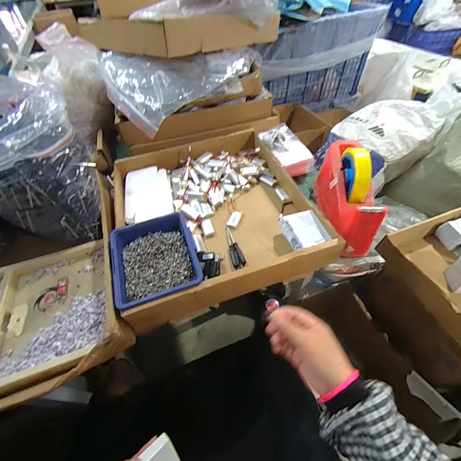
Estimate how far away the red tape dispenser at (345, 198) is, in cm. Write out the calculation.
Edges: (331, 143), (365, 255)
Physical size ≈ 20.4 cm
Size in pixels = √((365 - 331)² + (255 - 143)²) = 117 px
Focal length ≈ 240 px
Depth = focal length · physical size / size in pixels = 240 · 20.4 / 117 = 41.8 cm
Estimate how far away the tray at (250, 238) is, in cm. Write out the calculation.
Edges: (120, 314), (341, 238)
Physical size ≈ 46.0 cm
Size in pixels = √((341 - 120)² + (314 - 238)²) = 234 px
Depth = focal length · physical size / size in pixels = 240 · 46.0 / 234 = 47.2 cm
